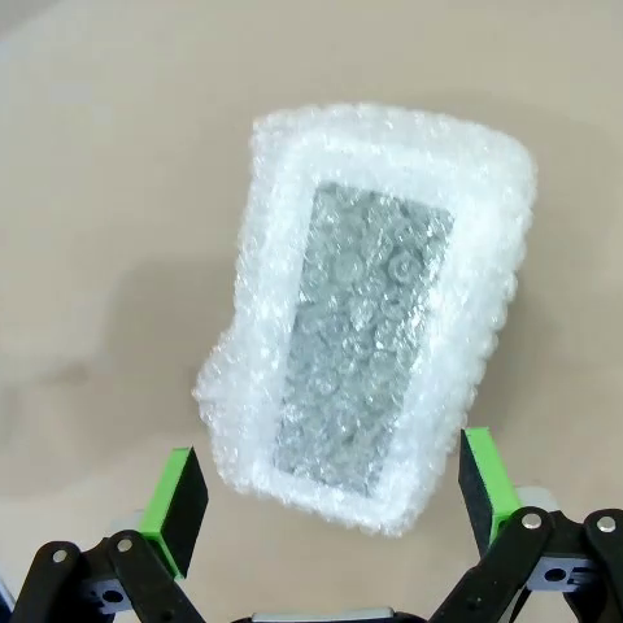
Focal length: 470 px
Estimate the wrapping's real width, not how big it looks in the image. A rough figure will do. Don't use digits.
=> Eighty-seven millimetres.
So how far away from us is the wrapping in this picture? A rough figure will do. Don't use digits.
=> One hundred thirty millimetres.
